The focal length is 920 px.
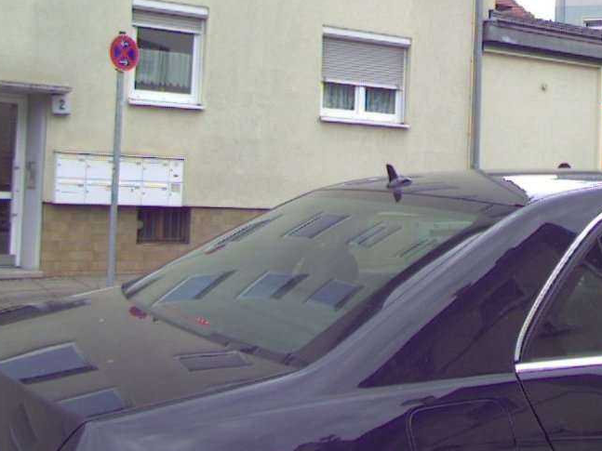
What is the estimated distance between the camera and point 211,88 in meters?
13.3

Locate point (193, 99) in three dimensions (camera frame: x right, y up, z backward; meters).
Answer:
(-1.49, 1.72, -13.12)

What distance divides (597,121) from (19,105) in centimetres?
1024

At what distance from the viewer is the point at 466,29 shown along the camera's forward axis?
15.2 meters

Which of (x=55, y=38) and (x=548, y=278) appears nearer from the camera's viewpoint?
(x=548, y=278)

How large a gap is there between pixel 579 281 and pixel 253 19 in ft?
34.7

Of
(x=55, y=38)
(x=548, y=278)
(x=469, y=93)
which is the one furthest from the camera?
(x=469, y=93)

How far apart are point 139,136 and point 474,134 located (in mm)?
5827

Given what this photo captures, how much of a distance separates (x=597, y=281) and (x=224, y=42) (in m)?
10.5

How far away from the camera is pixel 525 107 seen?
15984 mm

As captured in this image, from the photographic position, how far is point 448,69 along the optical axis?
49.6 feet

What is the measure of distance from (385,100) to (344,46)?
1189 millimetres

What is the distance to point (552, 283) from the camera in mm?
3659

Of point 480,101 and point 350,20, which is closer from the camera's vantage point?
point 350,20

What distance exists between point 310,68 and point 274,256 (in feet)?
37.0

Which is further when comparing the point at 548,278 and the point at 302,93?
the point at 302,93

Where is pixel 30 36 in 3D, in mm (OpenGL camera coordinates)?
(-3454, 2349, -12079)

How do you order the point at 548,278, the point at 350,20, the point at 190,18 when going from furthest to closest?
the point at 350,20, the point at 190,18, the point at 548,278

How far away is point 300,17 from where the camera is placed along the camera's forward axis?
13.8m

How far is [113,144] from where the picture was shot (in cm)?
1271

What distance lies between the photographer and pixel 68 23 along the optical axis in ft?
40.3

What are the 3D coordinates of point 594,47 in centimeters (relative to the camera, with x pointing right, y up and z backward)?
(544, 315, -1636)

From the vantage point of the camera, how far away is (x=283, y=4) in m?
13.7
